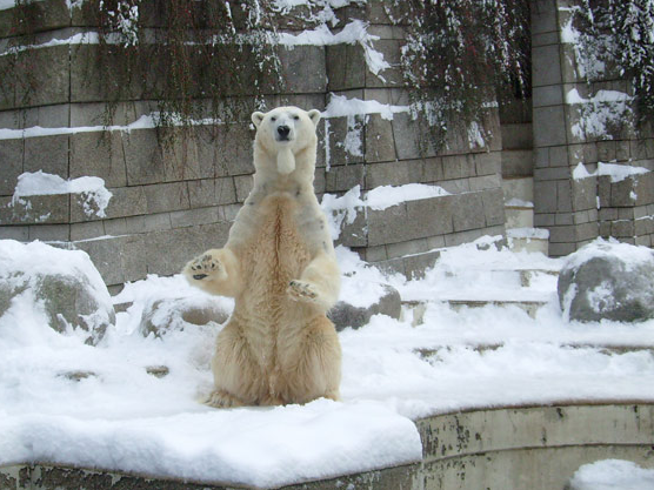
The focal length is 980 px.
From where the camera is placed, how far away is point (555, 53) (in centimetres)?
916

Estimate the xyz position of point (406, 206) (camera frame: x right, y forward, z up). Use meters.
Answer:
(0.62, 7.68, 0.30)

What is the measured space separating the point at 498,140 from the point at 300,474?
5.78 m

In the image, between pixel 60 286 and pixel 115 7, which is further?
pixel 115 7

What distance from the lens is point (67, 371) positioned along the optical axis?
4500 mm

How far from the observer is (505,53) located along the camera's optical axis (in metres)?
8.40

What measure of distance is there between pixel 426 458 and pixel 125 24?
3.44m

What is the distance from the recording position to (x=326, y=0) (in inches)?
302

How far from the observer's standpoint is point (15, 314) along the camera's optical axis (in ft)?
15.9

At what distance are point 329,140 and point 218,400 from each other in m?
3.58

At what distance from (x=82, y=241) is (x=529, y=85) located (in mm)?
5218

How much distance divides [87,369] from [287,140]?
4.67 ft

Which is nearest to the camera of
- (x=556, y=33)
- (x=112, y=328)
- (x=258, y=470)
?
(x=258, y=470)

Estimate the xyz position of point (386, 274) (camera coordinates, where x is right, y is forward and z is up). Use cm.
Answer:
(45, 750, -22)

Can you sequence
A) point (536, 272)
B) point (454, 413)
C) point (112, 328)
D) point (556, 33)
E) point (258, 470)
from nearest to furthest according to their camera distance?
point (258, 470)
point (454, 413)
point (112, 328)
point (536, 272)
point (556, 33)

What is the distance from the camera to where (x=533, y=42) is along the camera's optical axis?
30.5 ft

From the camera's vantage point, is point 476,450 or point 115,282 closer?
point 476,450

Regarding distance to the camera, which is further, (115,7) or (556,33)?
(556,33)

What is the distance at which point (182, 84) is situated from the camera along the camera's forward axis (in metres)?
6.44

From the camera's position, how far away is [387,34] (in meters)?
7.62

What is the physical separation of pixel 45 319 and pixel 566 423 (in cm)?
261

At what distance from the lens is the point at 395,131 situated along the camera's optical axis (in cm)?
764

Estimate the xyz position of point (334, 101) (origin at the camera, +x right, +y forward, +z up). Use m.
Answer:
(0.06, 7.56, 1.11)
